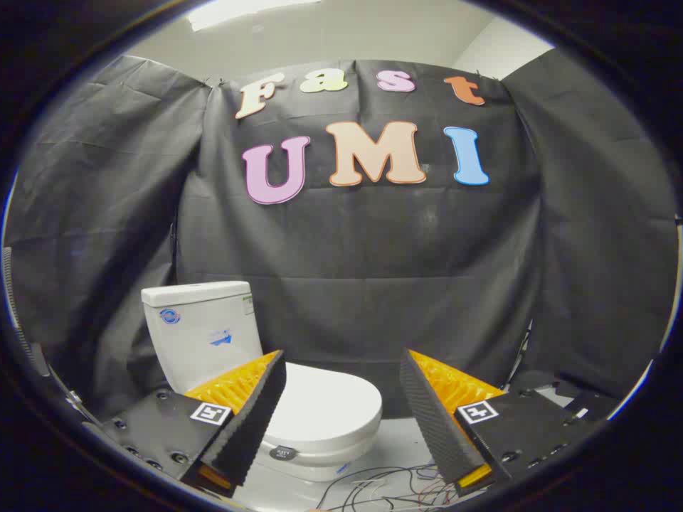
- camera to the toilet at (223, 342) distance pls
In mm, please. A rough figure will do.
- The depth of the toilet at (223, 342) is 567 millimetres.
- Is a closed lid in the frame?
- Yes.
